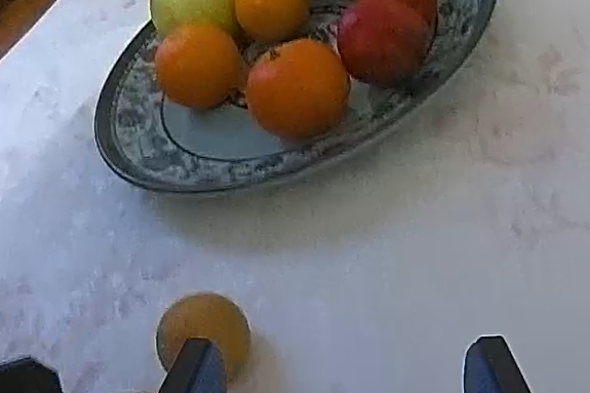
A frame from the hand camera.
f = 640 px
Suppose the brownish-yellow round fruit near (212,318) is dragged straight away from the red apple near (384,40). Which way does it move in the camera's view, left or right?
left

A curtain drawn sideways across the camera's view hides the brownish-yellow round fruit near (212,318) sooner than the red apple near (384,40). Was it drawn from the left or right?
left

